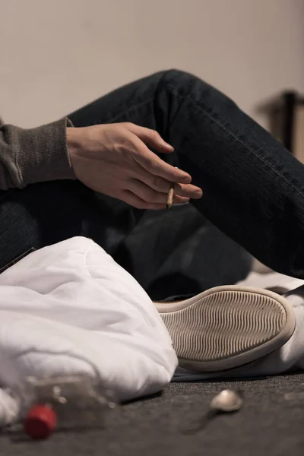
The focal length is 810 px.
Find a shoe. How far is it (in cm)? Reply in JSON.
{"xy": [227, 326], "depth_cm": 100.1}
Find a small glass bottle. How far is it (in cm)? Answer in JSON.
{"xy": [61, 404], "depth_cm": 78.2}
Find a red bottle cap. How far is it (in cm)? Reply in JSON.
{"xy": [40, 422], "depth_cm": 75.6}
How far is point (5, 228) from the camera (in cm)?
108.9
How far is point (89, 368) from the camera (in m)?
0.819
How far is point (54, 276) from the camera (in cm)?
94.4
